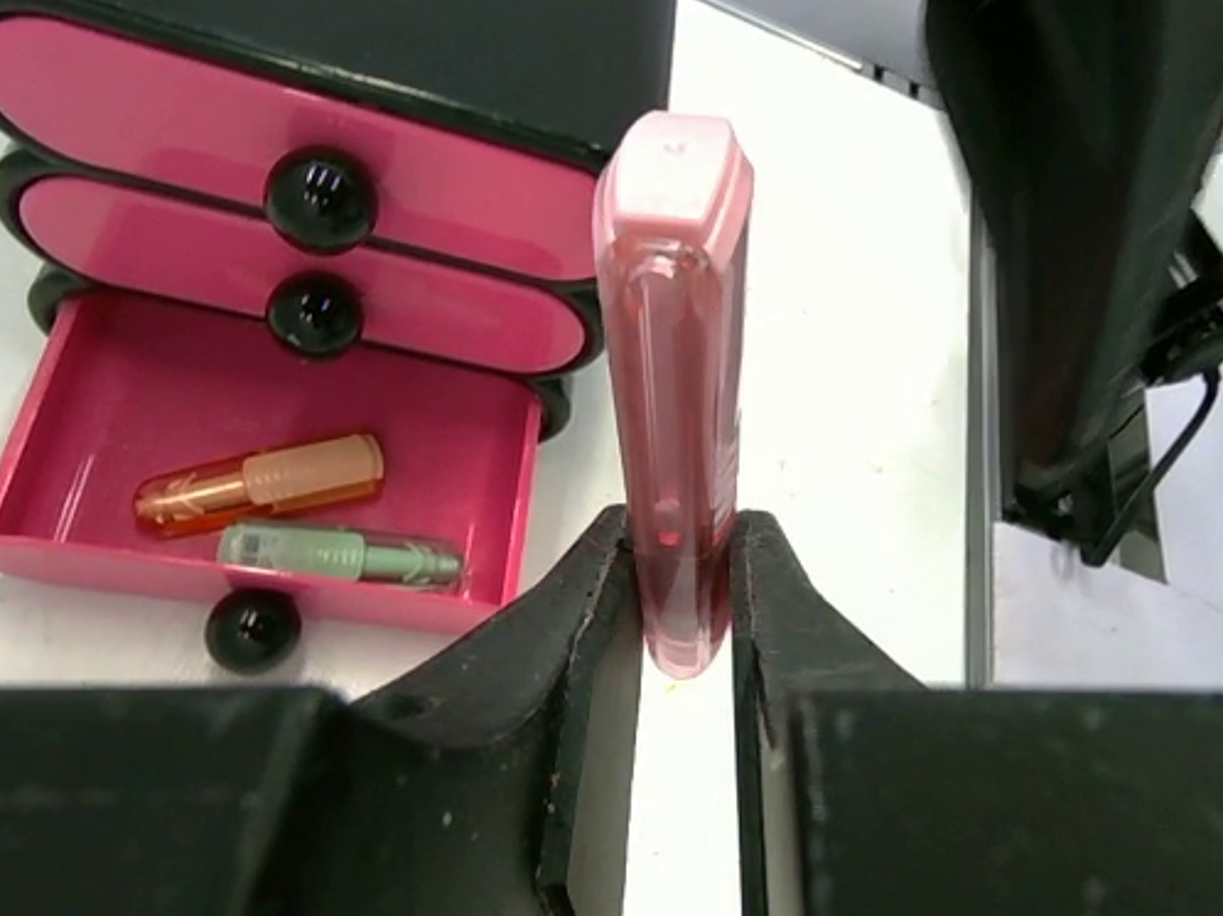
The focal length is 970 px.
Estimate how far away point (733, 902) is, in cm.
36.6
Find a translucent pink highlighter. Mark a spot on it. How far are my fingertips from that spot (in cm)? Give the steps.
Where the fingertips would meet: pixel (691, 532), depth: about 14.9 cm
Translucent pink highlighter: pixel (676, 192), depth: about 8.6 cm
Forward = object depth - fingertip depth = 8.6 - 14.9 = -6.3 cm
Right of the fingertips: about 0.1 cm
Down from the fingertips: about -3.7 cm
Total distance = sqrt(forward^2 + right^2 + down^2) = sqrt((-6.3)^2 + 0.1^2 + (-3.7)^2) = 7.3 cm
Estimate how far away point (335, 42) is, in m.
0.26
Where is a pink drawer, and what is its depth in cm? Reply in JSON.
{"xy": [151, 389], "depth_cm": 36.6}
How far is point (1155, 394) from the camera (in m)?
0.62
